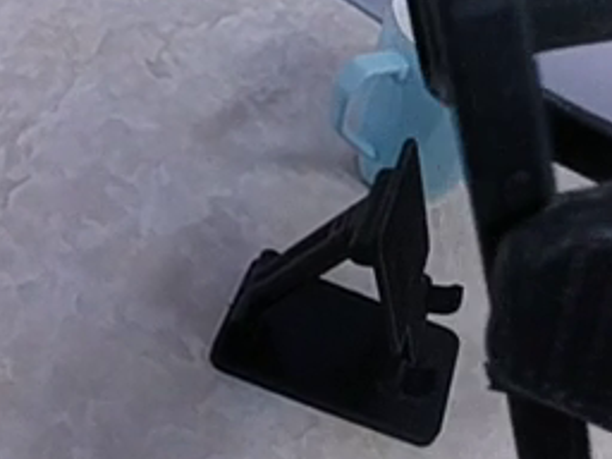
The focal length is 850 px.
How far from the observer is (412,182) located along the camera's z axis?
35.3 centimetres

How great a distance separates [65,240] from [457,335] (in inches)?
8.24

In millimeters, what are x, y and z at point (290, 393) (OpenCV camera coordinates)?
(-8, 76, 391)

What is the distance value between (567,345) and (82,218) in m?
0.391

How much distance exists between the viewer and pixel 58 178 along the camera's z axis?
44.7cm

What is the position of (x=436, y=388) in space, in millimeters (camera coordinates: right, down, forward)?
(63, 78, 408)

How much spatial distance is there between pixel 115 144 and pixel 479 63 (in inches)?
16.95

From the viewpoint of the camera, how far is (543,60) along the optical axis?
25.28 inches

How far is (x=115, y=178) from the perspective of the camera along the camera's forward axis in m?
0.457

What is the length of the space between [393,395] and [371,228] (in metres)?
0.101

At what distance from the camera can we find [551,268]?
0.211 ft

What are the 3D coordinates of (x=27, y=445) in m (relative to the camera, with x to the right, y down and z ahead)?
(-0.120, 0.094, 0.344)

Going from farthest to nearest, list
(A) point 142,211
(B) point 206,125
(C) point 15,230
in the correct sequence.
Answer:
(B) point 206,125
(A) point 142,211
(C) point 15,230

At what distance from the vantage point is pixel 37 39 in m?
0.517

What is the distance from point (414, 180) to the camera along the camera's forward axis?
356 millimetres

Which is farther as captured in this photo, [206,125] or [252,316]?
[206,125]

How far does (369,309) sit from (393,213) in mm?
99

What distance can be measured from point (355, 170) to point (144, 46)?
16.3 centimetres

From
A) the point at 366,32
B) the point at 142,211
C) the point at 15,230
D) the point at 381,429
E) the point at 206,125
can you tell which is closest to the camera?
the point at 381,429

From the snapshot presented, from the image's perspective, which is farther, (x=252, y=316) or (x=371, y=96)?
(x=371, y=96)

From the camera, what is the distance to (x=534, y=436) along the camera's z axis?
77 mm

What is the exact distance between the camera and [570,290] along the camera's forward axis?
0.065 m
